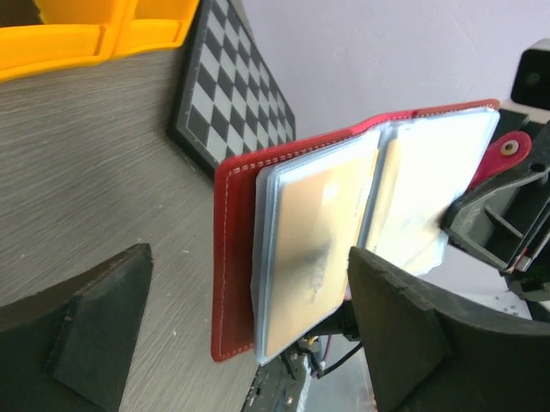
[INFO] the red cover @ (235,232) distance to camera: 12.5 cm
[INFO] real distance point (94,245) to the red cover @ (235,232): 17.6 cm
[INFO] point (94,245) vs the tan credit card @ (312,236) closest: The tan credit card @ (312,236)
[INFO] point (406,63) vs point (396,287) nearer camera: Point (396,287)
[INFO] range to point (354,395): 72.0 cm
